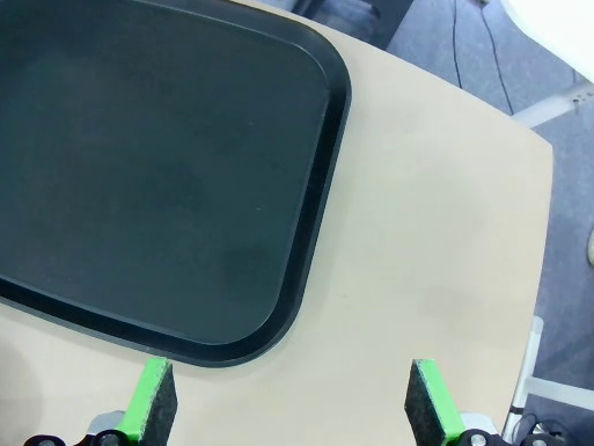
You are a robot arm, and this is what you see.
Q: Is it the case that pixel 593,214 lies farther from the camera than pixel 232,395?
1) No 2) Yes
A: 2
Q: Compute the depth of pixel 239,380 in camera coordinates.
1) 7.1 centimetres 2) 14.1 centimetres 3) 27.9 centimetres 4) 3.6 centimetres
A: 3
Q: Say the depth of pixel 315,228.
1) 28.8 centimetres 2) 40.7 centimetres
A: 1
